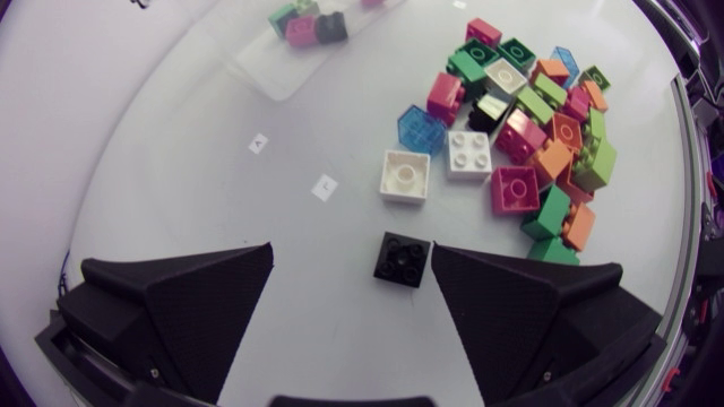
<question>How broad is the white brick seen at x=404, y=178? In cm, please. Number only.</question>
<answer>3.3</answer>
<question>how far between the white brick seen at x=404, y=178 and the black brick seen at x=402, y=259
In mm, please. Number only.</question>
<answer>57</answer>
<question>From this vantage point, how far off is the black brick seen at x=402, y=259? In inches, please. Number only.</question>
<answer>6.3</answer>
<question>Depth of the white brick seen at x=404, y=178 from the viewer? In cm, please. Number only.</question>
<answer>18.1</answer>
